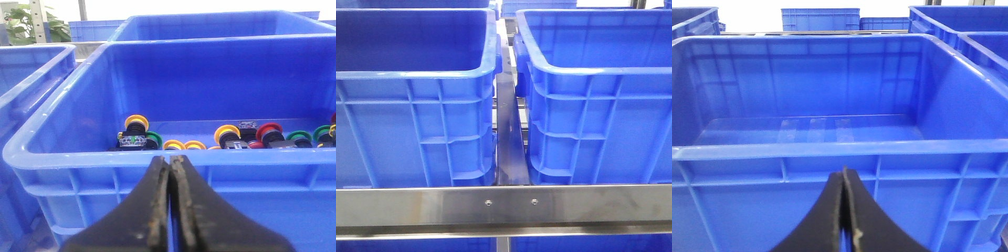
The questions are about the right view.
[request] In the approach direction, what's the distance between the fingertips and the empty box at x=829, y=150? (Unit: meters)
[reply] 0.053m
